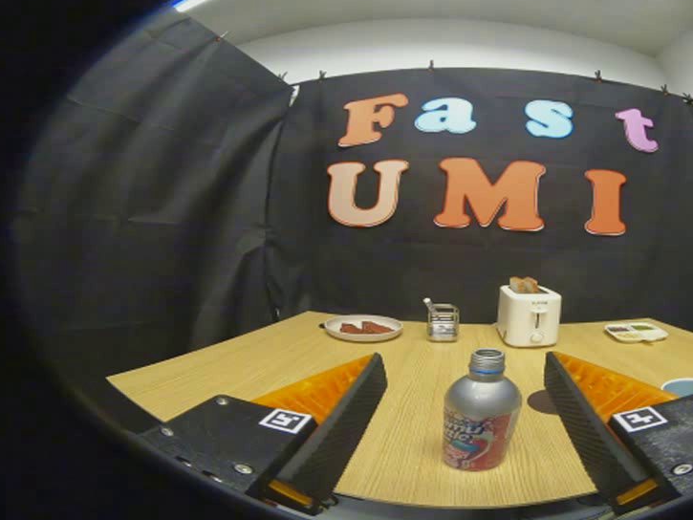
**what depth is the white room wall at column 459, row 46 at
Answer in cm. A rough figure will do. Write numbers in words.**
one hundred six centimetres

**Which one is less deep in the scene, point column 405, row 483 or point column 426, row 183?**
point column 405, row 483

**Determine whether point column 241, row 419 or point column 623, row 210 is closer to the camera.**
point column 241, row 419

**How far from the camera would you say point column 335, row 252 is? Answer in cm. A rough figure will do. Write numbers in words.**
ninety-seven centimetres

